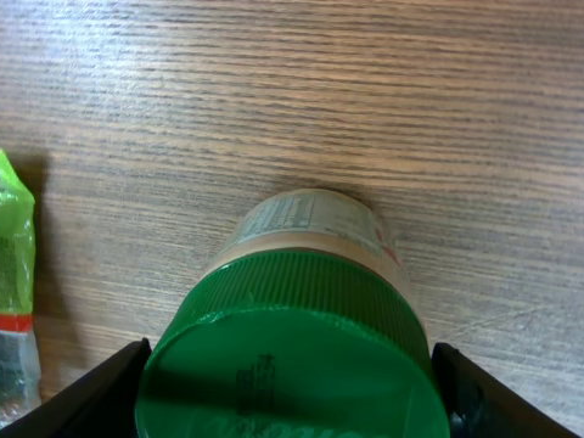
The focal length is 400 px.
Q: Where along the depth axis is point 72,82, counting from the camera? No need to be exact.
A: 151 mm.
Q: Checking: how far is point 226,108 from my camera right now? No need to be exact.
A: 146 mm.
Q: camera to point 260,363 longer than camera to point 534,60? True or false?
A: False.
